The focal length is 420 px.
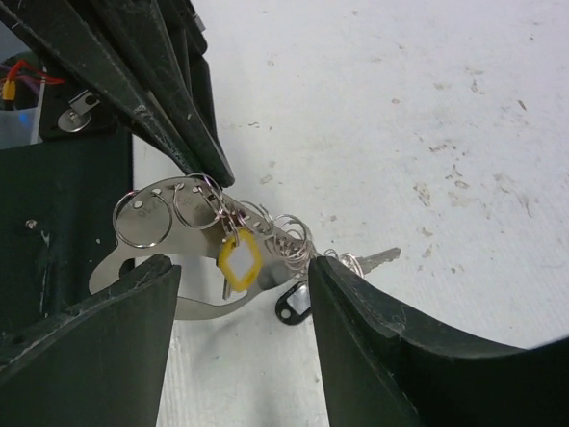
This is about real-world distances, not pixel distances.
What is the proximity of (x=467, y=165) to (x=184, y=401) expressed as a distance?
278mm

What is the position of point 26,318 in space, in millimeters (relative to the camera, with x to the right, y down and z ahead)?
(-179, 73, 275)

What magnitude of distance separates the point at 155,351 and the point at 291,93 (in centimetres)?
31.7

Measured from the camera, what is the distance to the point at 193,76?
0.662 ft

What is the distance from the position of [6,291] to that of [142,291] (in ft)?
0.809

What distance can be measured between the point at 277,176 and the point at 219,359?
150 millimetres

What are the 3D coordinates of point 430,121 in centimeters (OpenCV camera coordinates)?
(12.7, -8.0, 37.5)

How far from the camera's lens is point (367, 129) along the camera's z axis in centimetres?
37.0

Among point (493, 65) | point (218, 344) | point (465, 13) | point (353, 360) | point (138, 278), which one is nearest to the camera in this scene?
point (353, 360)

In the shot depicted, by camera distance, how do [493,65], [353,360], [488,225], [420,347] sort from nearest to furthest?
[420,347]
[353,360]
[488,225]
[493,65]

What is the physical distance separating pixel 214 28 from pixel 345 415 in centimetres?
43.5

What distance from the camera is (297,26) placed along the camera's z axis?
17.60 inches

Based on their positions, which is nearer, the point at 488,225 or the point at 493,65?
the point at 488,225

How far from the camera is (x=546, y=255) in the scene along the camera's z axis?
1.013 feet

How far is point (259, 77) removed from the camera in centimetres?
40.6

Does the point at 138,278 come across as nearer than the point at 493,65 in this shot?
Yes

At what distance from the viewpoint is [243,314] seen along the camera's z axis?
11.08 inches

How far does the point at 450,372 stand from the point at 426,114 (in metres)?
0.362

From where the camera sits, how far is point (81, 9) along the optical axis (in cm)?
14.6

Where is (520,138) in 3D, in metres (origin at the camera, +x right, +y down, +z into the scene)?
(0.197, -0.063, 0.366)

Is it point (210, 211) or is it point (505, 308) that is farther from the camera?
point (505, 308)

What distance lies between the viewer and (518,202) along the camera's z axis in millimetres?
332

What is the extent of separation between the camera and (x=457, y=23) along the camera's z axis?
0.448m
